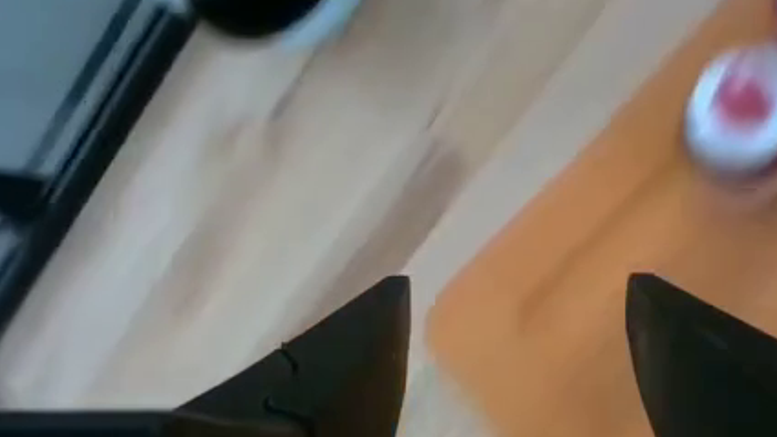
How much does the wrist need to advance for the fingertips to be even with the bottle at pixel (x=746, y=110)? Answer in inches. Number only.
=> 2.2
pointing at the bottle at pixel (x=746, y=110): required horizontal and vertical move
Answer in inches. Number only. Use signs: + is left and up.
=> [-2.4, +1.0]
